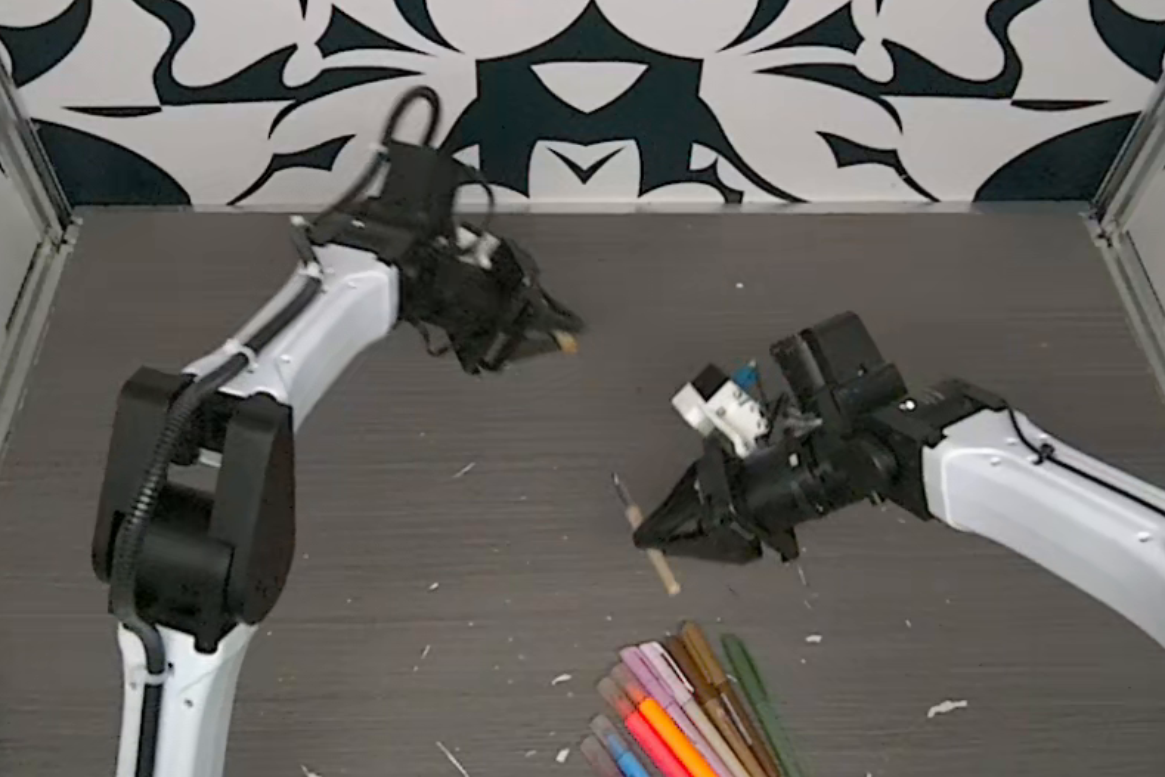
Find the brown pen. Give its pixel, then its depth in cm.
(672, 644), 90.9 cm
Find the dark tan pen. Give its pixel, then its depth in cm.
(700, 649), 90.5 cm
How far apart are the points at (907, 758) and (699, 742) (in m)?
0.161
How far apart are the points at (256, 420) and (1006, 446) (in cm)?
40.4
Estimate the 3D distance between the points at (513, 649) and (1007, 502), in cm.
45.4
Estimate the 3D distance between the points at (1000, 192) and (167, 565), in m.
1.008
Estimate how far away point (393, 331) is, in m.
0.764
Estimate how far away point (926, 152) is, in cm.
122.5
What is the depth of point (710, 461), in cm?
77.4
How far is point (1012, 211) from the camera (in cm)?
124.5
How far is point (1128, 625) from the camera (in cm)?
54.1
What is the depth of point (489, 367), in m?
0.903
